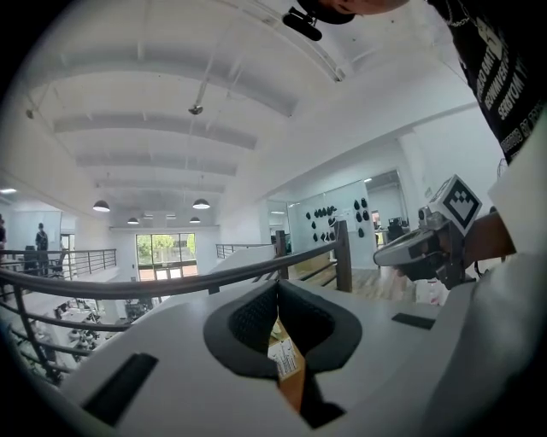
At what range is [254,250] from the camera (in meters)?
2.493

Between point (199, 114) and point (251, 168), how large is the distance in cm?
195.8

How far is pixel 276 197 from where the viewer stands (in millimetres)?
4206

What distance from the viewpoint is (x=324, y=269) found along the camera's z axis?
127.8 centimetres

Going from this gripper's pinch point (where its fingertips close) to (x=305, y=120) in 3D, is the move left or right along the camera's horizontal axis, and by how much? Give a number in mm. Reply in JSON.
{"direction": "right", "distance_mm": 566}

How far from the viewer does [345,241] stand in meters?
1.661

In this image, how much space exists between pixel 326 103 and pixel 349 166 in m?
1.277

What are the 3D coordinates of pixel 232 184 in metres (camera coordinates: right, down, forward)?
(-1.610, -1.255, 4.745)

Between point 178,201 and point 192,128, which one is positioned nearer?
point 192,128

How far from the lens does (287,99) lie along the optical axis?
207.2 centimetres

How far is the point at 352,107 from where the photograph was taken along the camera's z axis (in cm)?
137.8

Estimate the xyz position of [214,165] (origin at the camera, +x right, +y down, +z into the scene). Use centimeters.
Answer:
(-211.9, -185.4, 415.2)

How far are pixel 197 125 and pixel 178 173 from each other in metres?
2.243

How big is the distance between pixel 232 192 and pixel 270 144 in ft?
8.454

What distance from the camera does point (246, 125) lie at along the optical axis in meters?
2.735

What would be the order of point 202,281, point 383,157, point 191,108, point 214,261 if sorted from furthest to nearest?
point 214,261, point 383,157, point 191,108, point 202,281

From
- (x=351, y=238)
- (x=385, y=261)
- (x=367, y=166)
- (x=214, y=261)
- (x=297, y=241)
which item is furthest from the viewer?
(x=214, y=261)

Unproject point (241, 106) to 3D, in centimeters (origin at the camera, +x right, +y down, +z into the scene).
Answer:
(-69.3, -230.9, 214.5)

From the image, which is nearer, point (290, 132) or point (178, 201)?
point (290, 132)

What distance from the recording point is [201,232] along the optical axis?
229.35 inches

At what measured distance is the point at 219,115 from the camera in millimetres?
2288

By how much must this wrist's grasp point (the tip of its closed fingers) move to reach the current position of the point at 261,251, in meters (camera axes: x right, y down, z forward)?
(-0.290, 0.641, 2.467)

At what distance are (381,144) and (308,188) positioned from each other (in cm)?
240.6

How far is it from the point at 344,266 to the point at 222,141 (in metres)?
3.719

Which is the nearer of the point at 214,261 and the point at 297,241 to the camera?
the point at 297,241

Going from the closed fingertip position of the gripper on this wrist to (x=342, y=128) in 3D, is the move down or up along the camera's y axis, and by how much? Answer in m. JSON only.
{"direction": "up", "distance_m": 1.388}

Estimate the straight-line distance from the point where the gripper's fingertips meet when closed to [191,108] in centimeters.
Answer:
219.3
